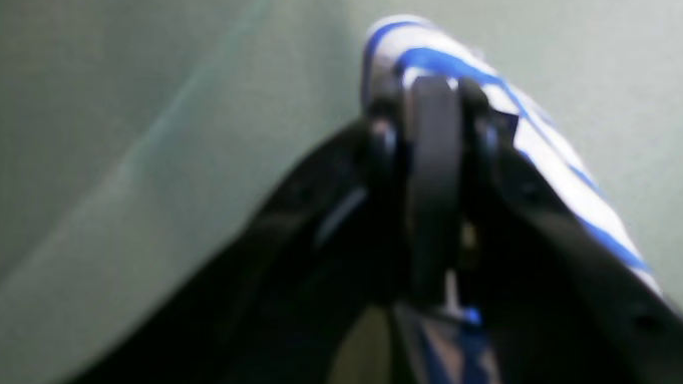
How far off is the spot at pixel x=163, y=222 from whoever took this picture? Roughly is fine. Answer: about 199 millimeters
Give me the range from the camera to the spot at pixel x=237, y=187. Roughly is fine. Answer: about 201 millimeters
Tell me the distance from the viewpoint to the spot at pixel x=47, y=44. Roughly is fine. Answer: about 227 millimeters
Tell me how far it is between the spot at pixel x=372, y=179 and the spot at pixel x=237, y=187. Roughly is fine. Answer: about 114 millimeters
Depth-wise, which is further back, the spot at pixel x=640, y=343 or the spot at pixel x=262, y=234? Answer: the spot at pixel x=262, y=234
